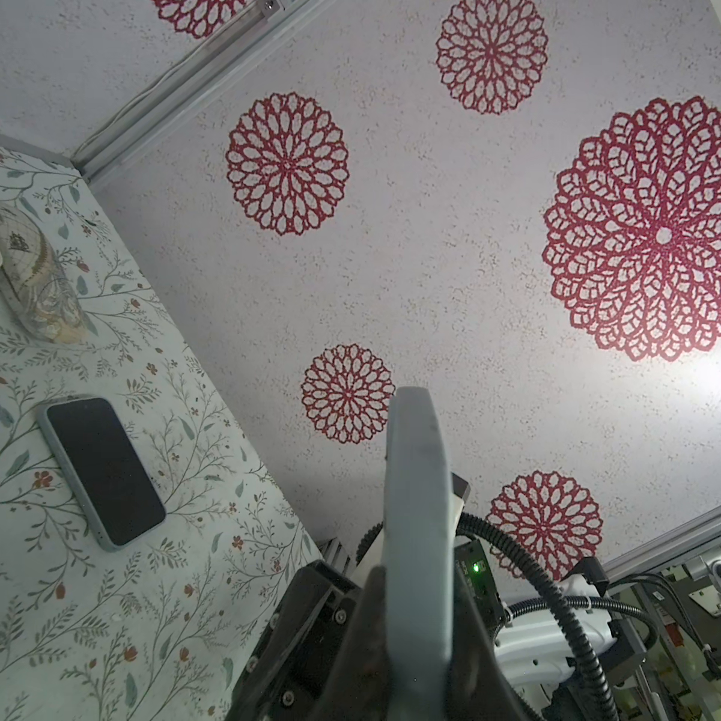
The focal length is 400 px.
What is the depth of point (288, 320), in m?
0.702
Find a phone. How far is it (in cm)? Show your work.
Position in the image: (101, 467)
Endpoints: (66, 400), (137, 537)
Apparent span = √((137 − 66)² + (537 − 400)²) = 154 px
True span ≈ 14.8 cm
Distance = focal length × true span / apparent span = 400 × 14.8 / 154 = 38.4 cm
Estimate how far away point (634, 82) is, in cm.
61.6
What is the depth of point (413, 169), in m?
0.653
